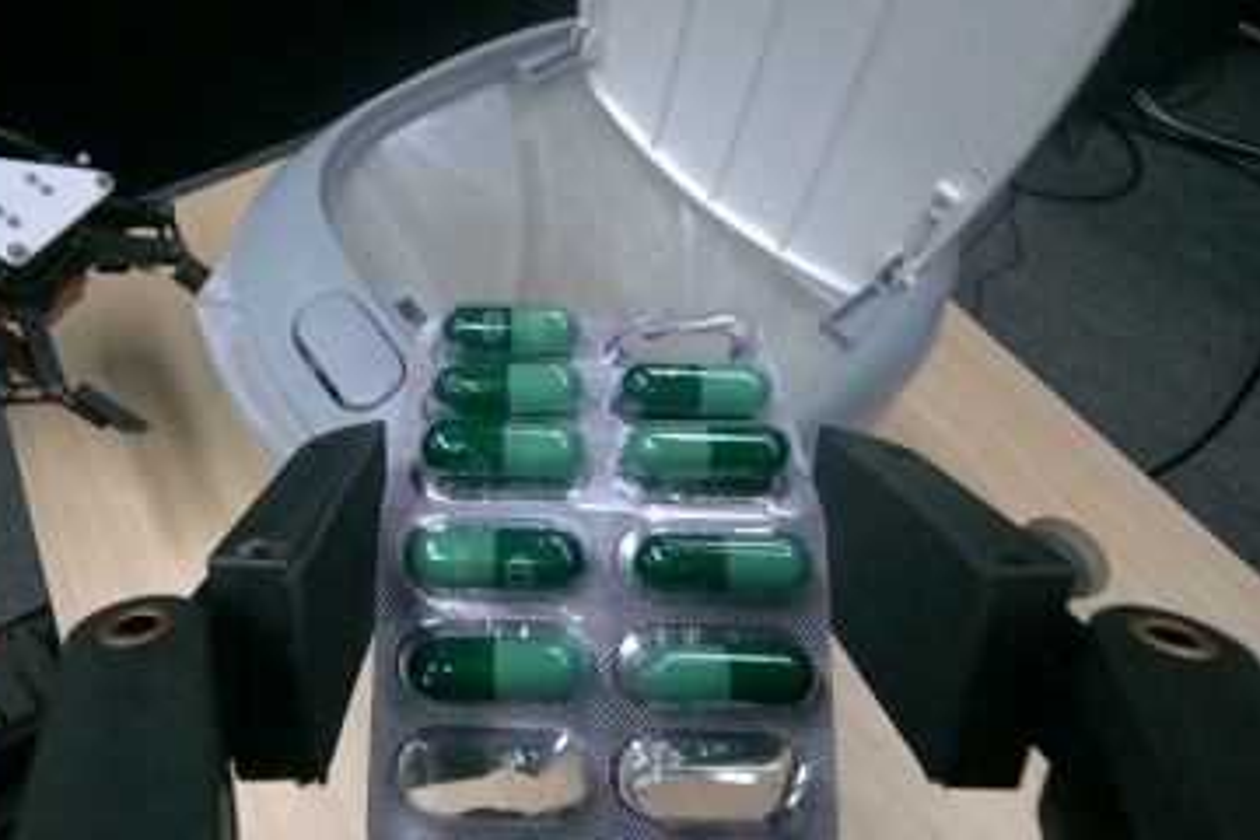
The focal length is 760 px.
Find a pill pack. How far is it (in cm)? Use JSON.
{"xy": [603, 698], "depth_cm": 7.8}
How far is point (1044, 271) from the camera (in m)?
1.354
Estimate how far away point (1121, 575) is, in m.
0.422
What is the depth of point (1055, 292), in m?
1.330
